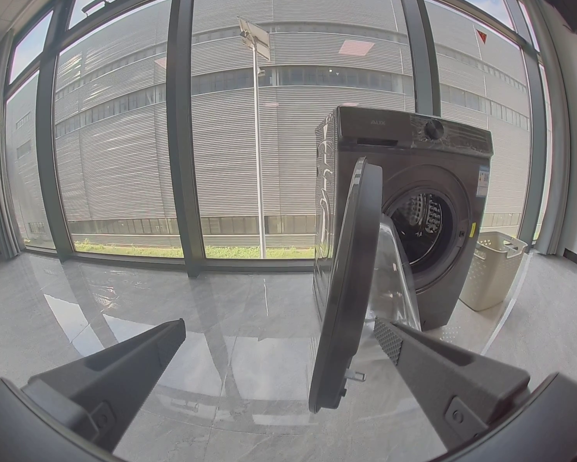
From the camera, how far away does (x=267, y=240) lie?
1288 mm

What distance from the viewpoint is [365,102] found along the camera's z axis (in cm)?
100.8

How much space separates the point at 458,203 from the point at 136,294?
1.598 metres

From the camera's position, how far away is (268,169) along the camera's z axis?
1138mm

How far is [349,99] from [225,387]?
4.830 feet

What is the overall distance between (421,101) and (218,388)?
5.634 feet

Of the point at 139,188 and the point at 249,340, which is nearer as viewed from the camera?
the point at 249,340

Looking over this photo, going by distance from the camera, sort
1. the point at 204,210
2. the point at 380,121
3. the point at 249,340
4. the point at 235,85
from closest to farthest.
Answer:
the point at 380,121 < the point at 249,340 < the point at 235,85 < the point at 204,210

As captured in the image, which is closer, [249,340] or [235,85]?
[249,340]

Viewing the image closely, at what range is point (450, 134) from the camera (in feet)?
1.553

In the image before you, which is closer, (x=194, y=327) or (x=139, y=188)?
(x=194, y=327)

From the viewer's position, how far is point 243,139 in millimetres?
1074

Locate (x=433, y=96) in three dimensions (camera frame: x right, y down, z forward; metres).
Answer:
(0.840, -0.743, 0.860)

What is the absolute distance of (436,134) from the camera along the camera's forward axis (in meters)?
0.467

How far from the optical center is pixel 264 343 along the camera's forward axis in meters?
0.762

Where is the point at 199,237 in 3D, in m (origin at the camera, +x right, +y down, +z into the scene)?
(-0.579, 0.050, 1.246)

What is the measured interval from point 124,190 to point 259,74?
46.97 inches

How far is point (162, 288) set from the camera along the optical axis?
1.064 meters

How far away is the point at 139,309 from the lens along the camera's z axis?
0.866 metres

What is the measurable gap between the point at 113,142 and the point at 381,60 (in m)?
1.847

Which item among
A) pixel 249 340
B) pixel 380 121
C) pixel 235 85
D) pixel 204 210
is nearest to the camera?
pixel 380 121

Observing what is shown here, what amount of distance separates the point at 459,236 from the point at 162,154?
5.125 ft

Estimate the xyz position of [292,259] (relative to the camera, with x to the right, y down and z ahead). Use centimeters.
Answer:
(3.0, 18.8, 133.4)
